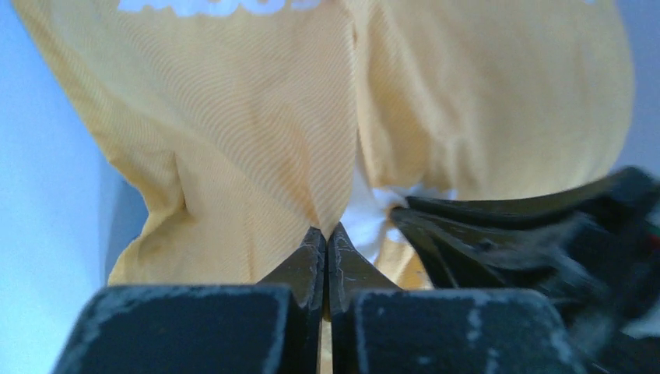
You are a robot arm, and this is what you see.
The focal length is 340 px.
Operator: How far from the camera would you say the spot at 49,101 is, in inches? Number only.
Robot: 9.9
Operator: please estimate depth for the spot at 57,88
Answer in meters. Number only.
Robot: 0.252
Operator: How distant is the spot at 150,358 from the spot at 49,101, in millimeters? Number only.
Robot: 307
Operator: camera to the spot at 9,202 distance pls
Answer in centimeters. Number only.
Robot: 24.0
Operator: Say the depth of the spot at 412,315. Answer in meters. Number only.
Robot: 0.033
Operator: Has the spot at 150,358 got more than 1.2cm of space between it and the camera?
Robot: yes
